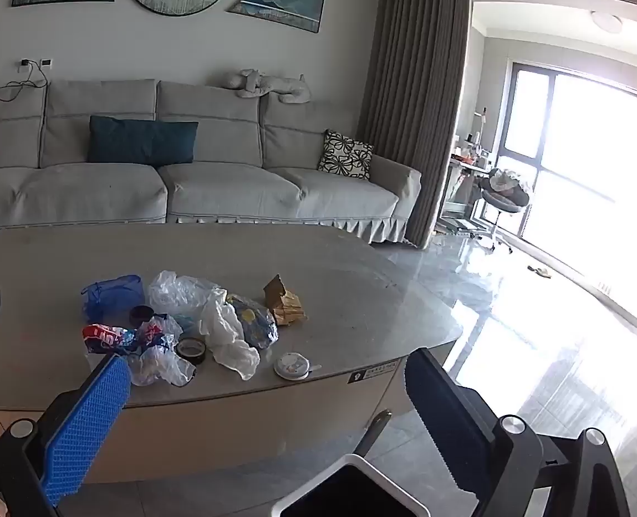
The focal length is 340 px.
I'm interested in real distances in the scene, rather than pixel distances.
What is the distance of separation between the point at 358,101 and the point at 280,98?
2.963 ft

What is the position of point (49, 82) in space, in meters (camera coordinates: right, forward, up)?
(-1.624, 1.406, 1.136)

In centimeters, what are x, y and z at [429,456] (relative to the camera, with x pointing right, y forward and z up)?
(34.8, 83.9, -57.3)

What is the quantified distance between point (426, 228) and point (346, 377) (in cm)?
208.0

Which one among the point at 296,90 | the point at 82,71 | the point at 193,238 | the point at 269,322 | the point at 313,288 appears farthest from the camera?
the point at 296,90

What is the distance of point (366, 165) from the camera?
2.388 m

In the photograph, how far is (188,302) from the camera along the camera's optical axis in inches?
21.20

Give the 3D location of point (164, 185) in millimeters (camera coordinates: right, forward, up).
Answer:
(-699, 1427, 340)

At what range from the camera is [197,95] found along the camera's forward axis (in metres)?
1.904

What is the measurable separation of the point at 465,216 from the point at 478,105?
1.420 meters

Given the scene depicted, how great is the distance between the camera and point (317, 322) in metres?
0.643

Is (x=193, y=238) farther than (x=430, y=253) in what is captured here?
No

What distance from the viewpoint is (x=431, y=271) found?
2.212m

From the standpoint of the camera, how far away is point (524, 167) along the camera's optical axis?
335.3 centimetres

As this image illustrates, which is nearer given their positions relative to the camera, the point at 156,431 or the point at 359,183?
the point at 156,431

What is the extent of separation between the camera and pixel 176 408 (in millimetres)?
385

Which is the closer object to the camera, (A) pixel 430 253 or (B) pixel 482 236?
(A) pixel 430 253

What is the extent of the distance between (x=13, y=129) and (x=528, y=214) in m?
4.656

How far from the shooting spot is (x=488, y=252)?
2.984 metres

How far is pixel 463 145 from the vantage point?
10.622 feet

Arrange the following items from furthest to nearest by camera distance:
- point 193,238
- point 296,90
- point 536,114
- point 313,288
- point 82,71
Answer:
point 536,114 > point 296,90 > point 82,71 > point 193,238 > point 313,288

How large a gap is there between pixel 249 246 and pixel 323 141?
173.8cm

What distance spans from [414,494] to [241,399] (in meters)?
0.622
